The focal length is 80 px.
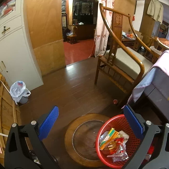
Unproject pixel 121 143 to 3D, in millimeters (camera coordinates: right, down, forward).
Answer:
(143, 244, 236)

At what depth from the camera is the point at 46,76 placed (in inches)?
49.07

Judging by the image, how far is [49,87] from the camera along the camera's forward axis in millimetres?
1081

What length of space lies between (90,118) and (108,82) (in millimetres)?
814

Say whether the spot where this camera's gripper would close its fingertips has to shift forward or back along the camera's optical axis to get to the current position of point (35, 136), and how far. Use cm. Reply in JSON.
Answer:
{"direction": "back", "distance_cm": 8.3}

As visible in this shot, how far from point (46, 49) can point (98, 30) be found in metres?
1.075

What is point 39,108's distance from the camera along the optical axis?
2.758ft

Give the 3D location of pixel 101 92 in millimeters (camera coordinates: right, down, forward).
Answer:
(225, 102, 1024)

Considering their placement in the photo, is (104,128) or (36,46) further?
(36,46)

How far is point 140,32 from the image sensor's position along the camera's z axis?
157.8cm

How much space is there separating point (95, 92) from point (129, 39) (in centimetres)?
160.1

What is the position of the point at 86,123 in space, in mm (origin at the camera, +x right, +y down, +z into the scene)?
(6, 215, 403)

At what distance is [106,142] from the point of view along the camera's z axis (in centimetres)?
26.1

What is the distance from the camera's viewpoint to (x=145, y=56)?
1.611 metres

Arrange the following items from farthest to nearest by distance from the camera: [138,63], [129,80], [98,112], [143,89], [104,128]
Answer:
1. [98,112]
2. [129,80]
3. [138,63]
4. [104,128]
5. [143,89]

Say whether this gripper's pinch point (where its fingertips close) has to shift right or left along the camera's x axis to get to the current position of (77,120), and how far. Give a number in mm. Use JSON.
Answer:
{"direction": "left", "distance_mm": 51}

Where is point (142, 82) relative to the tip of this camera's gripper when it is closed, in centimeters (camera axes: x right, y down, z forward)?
(14.7, -3.8, 4.6)

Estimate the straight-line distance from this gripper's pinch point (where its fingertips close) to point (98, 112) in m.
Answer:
0.774

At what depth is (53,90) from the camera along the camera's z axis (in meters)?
1.044

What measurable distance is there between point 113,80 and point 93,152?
641 millimetres

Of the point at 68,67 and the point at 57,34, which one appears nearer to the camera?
the point at 57,34

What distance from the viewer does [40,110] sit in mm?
825

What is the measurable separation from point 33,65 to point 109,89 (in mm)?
1026

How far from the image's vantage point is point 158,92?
0.531 ft

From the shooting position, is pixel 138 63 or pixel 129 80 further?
pixel 129 80

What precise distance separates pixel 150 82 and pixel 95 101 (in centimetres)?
79.7

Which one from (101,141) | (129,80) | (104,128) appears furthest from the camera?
(129,80)
